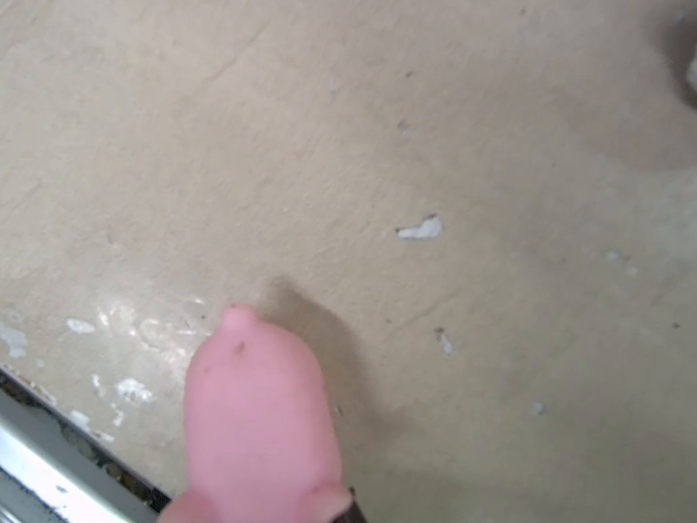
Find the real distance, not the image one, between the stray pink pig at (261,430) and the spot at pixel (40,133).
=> ~9.0 centimetres
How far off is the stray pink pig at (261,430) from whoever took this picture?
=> ~8.3 centimetres
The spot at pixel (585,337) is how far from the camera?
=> ~10.6 centimetres
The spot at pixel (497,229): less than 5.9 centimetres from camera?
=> no
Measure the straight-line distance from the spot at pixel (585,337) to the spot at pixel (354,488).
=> ~5.9 centimetres
